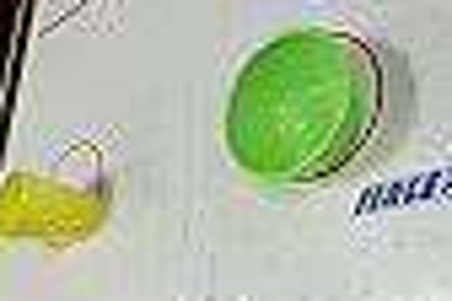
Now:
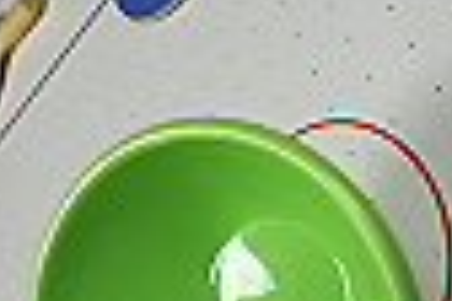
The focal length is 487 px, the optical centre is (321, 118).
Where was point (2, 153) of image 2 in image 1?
[94, 8]
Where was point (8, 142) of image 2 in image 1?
[101, 0]
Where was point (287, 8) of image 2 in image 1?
out of view
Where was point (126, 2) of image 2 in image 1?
out of view
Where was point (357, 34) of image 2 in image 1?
out of view
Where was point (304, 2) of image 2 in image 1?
out of view
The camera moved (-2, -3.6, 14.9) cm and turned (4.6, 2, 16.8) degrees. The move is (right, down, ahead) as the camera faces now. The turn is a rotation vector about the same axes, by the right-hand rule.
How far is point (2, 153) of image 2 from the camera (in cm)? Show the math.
In image 1: (94, 8)
Lens distortion: small
Without the rotation = (94, 8) rotated by (-4.6, -2, -16.8) degrees = (59, 119)
Parallax in x = 59 - 2 = 57 px
Pixels from centre = 59 - 321 = -262 px
Depth = (focal length * move right - pixels from centre * move ahead) / parallax = (487 * (-2) - (-262) * 14.9) / 57 = (-974 - (-3903.8)) / 57 = 2929.8 / 57 = 51.4 cm
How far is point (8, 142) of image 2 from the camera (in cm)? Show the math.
In image 1: (101, 0)
Lens distortion: small
Without the rotation = (101, 0) rotated by (-4.6, -2, -16.8) degrees = (64, 110)
Parallax in x = 64 - 8 = 56 px
Pixels from centre = 64 - 321 = -257 px
Depth = (focal length * move right - pixels from centre * move ahead) / parallax = (487 * (-2) - (-257) * 14.9) / 56 = (-974 - (-3829.3)) / 56 = 2855.3 / 56 = 51.0 cm
